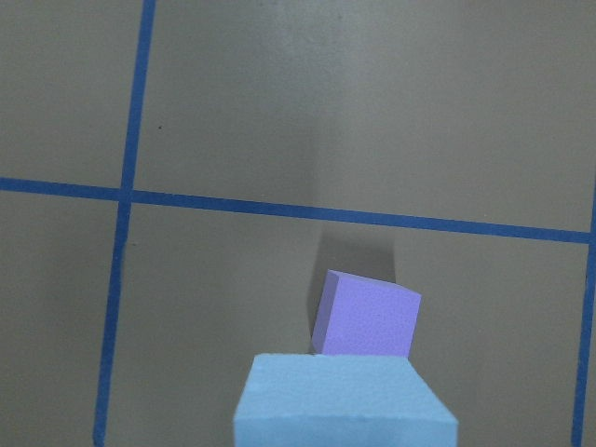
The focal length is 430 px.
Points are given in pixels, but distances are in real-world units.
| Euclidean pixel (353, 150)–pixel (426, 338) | 0.171 m |
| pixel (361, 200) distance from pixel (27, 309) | 0.284 m |
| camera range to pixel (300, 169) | 0.358 m |
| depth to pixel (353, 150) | 0.361 m |
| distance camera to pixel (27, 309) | 0.342 m |
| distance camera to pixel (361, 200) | 0.361 m |
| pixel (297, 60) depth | 0.358 m |
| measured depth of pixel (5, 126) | 0.341 m |
